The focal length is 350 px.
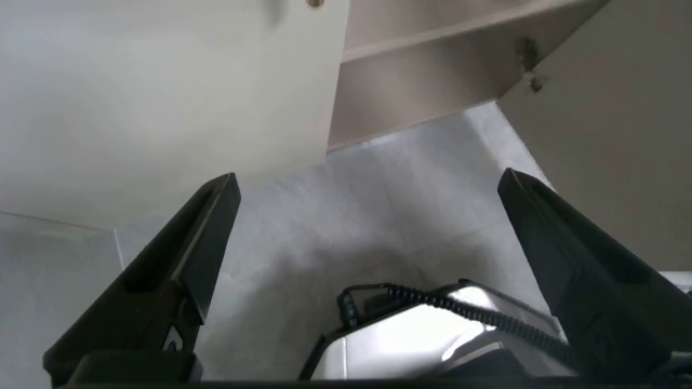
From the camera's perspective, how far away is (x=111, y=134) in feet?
0.963

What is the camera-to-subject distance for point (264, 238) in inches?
26.29

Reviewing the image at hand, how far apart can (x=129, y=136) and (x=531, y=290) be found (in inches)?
29.52

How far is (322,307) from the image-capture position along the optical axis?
66.5 centimetres

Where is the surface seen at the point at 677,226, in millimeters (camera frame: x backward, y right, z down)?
(-486, 463, 37)

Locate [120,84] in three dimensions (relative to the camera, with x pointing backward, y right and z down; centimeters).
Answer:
(-23.9, -15.2, -7.8)

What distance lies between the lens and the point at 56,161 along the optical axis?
30.1 cm

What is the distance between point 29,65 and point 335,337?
1.346 feet

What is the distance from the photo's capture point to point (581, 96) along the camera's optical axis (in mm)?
513

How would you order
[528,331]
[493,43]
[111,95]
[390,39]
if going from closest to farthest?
[111,95], [390,39], [528,331], [493,43]

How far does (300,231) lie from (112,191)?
334 mm

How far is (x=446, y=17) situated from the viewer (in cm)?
37.7

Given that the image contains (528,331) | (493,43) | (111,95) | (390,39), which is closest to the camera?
(111,95)

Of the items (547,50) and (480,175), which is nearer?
(547,50)

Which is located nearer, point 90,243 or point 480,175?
point 90,243

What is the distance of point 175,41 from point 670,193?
1.994ft

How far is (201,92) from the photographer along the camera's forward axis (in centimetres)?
28.5

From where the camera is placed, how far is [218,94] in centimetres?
29.9

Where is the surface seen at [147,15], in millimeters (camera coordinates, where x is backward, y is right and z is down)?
(-193, -108, -101)

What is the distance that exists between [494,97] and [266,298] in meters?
0.564

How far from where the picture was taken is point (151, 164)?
1.256 ft

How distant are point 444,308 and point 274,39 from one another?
0.380 meters

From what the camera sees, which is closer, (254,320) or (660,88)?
(660,88)
